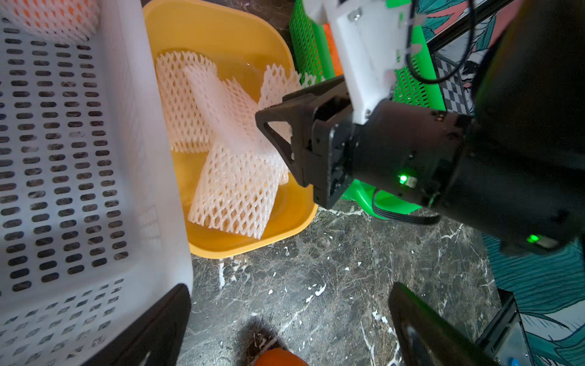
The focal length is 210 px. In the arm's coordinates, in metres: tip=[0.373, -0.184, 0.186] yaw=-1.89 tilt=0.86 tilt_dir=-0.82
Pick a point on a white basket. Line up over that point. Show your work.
White basket: pixel (68, 305)
Spot straight below the gripper: (216, 259)
Offset right in the picture ≈ -0.112 m
Offset up in the picture ≈ -0.024 m
Picture right, in the arm's axes = (cos(yaw), sin(yaw)) = (cos(-1.89), sin(-1.89)) = (-0.314, -0.949)
Picture up, in the arm's axes = (-sin(yaw), cos(yaw)) = (0.949, -0.314)
Move = offset right × picture right + offset up × picture up = -0.112 × (-0.314, -0.949) + (-0.024) × (0.949, -0.314) = (0.012, 0.114) m
Goal = tip + move = (0.373, -0.184) + (0.012, 0.114) = (0.385, -0.070) m
Distance to move = √(0.012² + 0.114²) = 0.115 m
Lined up to begin with (within 0.02 m)? 0.115 ≥ 0.02, so no
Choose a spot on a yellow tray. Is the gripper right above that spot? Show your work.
Yellow tray: pixel (230, 36)
Spot straight below the gripper: (216, 259)
Offset right in the picture ≈ -0.012 m (as if seen from straight overhead; perspective puts the point's pixel right of the landing spot)
Offset up in the picture ≈ 0.249 m
Picture right, in the arm's axes = (cos(yaw), sin(yaw)) = (cos(-1.89), sin(-1.89)) = (-0.314, -0.949)
Picture up, in the arm's axes = (-sin(yaw), cos(yaw)) = (0.949, -0.314)
Move = offset right × picture right + offset up × picture up = -0.012 × (-0.314, -0.949) + 0.249 × (0.949, -0.314) = (0.240, -0.067) m
Goal = tip + move = (0.373, -0.184) + (0.240, -0.067) = (0.613, -0.251) m
Distance to move = √(0.240² + (-0.067)²) = 0.249 m
Lined up (within 0.02 m)? 0.249 ≥ 0.02, so no
